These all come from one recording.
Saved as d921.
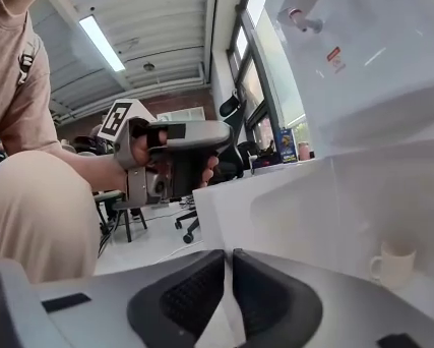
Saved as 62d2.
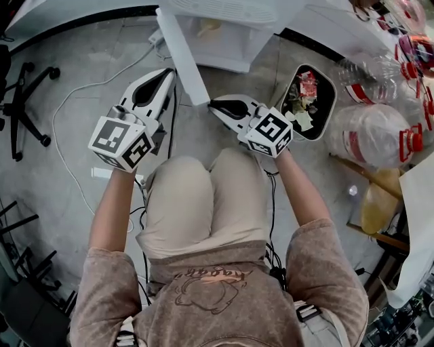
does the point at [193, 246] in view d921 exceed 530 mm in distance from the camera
yes

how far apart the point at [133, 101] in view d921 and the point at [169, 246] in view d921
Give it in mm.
1067

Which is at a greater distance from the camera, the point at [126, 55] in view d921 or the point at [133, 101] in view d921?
point at [126, 55] in view d921

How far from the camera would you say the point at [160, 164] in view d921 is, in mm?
227

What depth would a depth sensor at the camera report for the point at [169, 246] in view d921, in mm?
1028

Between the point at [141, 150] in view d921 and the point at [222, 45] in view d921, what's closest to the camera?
point at [141, 150] in view d921

